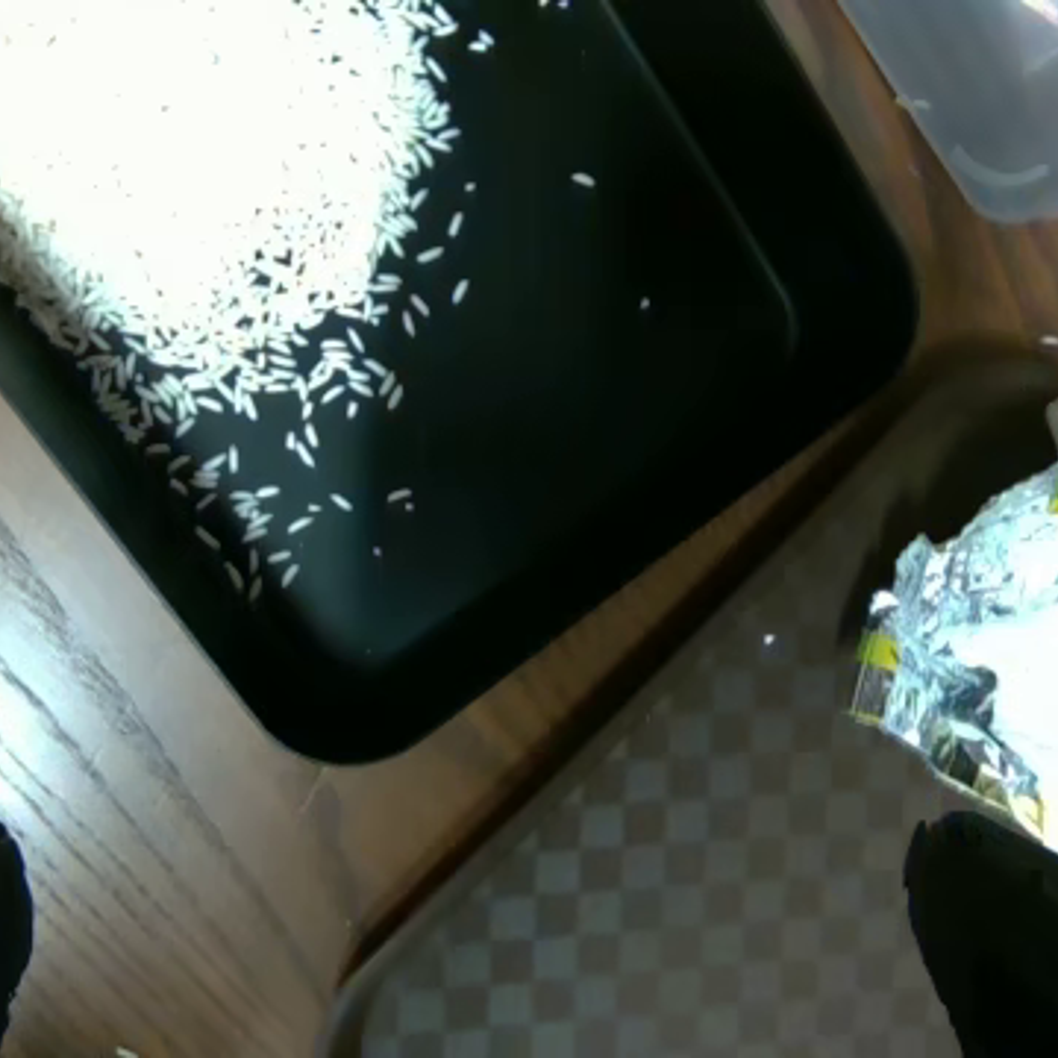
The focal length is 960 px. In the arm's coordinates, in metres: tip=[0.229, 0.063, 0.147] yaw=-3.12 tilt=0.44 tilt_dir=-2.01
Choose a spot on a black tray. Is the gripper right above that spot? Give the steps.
Black tray: pixel (595, 415)
Where the gripper would land: (337, 621)
Offset right in the picture ≈ 0.067 m
Offset up in the picture ≈ 0.054 m
Picture right, in the arm's axes = (cos(yaw), sin(yaw)) = (cos(-3.12), sin(-3.12)) = (-1.000, -0.022)
Picture up, in the arm's axes = (-sin(yaw), cos(yaw)) = (0.022, -1.000)
Move = offset right · picture right + offset up · picture up = 0.067 · (-1.000, -0.022) + 0.054 · (0.022, -1.000) = (-0.066, -0.055) m
Target = tip + move = (0.229, 0.063) + (-0.066, -0.055) = (0.163, 0.008) m
Length of the move = √((-0.066)² + (-0.055)²) = 0.086 m
Lined up (within 0.02 m)? 0.086 ≥ 0.02, so no
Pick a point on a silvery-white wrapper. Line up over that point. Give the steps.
Silvery-white wrapper: pixel (1038, 677)
Where the gripper would land: (337, 621)
Offset right in the picture ≈ 0.182 m
Offset up in the picture ≈ -0.015 m
Picture right, in the arm's axes = (cos(yaw), sin(yaw)) = (cos(-3.12), sin(-3.12)) = (-1.000, -0.022)
Picture up, in the arm's axes = (-sin(yaw), cos(yaw)) = (0.022, -1.000)
Move = offset right · picture right + offset up · picture up = 0.182 · (-1.000, -0.022) + (-0.015) · (0.022, -1.000) = (-0.182, 0.011) m
Target = tip + move = (0.229, 0.063) + (-0.182, 0.011) = (0.047, 0.074) m
Length of the move = √((-0.182)² + 0.011²) = 0.182 m
Lined up to begin with (within 0.02 m)? 0.182 ≥ 0.02, so no
